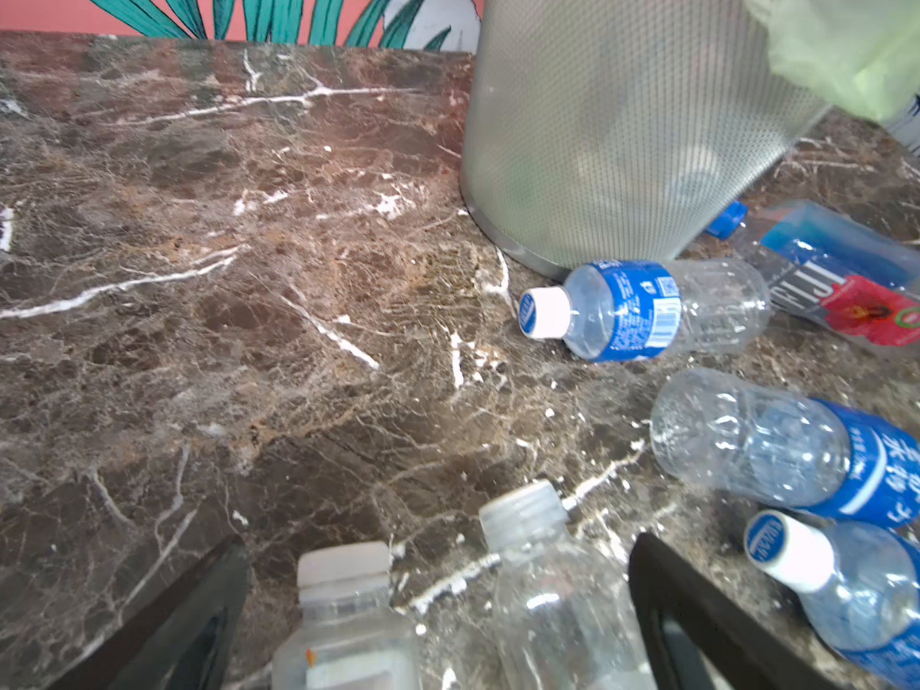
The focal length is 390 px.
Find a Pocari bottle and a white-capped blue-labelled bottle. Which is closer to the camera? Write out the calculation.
Pocari bottle: at (785, 449), depth ≈ 20.3 cm
White-capped blue-labelled bottle: at (628, 310), depth ≈ 23.2 cm
Comparison: 20.3 < 23.2
Closer to the camera: Pocari bottle
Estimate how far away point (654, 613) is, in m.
0.085
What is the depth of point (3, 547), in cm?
18.4
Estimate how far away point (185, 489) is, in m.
0.207
